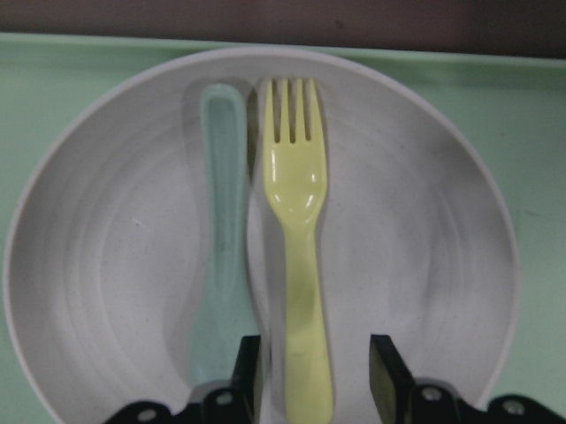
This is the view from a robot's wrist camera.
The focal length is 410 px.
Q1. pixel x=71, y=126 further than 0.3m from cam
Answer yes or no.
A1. No

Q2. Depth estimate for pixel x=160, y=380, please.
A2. Relative to the camera, pixel x=160, y=380 sits at a depth of 0.191m.

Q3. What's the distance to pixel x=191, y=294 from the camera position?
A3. Relative to the camera, pixel x=191, y=294 sits at a depth of 0.180m.

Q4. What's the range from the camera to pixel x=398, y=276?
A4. The z-distance from the camera to pixel x=398, y=276 is 0.182m.

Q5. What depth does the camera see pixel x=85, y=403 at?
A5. The range from the camera to pixel x=85, y=403 is 0.177m.

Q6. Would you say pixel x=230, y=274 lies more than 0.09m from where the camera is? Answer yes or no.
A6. Yes

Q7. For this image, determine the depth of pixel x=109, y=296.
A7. The depth at pixel x=109, y=296 is 0.177m.

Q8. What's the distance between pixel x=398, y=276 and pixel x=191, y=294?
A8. Between pixel x=398, y=276 and pixel x=191, y=294, the distance is 0.092m.

